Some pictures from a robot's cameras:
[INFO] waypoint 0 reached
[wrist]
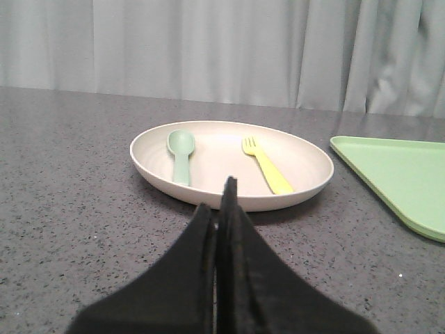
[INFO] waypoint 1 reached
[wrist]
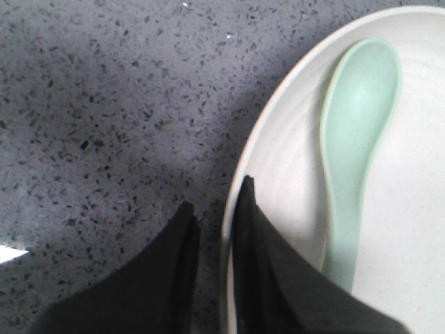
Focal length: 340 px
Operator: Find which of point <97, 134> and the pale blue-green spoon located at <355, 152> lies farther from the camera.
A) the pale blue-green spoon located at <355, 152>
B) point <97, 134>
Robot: A
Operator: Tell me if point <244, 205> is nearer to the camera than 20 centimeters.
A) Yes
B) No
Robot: A
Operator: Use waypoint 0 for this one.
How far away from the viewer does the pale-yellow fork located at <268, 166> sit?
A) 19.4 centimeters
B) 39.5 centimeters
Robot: B
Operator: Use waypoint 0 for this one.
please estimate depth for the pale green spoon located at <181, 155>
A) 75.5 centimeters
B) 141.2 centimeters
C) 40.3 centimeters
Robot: C
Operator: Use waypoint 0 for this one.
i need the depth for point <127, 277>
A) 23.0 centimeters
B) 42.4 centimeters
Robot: A
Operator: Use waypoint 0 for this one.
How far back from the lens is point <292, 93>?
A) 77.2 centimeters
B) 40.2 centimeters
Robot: A
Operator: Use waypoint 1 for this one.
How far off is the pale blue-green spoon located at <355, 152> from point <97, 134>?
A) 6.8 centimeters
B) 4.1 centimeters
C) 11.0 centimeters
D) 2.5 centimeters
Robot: C
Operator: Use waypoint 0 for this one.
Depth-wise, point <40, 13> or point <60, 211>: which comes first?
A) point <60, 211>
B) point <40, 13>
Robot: A
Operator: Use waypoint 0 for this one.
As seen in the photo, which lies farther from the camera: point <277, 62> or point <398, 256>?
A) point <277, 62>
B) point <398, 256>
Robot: A
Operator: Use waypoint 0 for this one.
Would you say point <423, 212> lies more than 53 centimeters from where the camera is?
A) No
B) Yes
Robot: A
